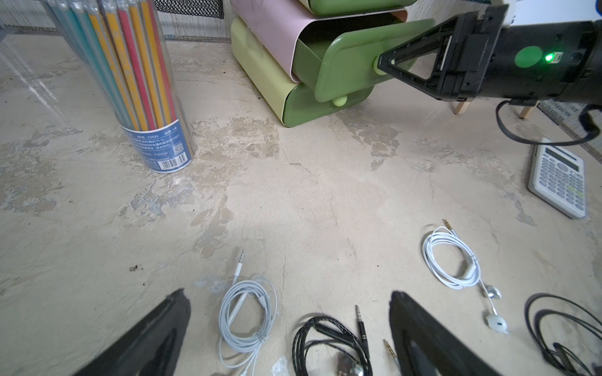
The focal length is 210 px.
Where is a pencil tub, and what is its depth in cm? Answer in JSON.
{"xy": [113, 38], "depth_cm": 15.0}
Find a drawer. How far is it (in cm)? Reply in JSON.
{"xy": [339, 47], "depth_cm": 21.7}
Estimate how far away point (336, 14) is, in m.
0.227
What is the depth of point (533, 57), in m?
0.169
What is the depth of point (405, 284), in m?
0.245
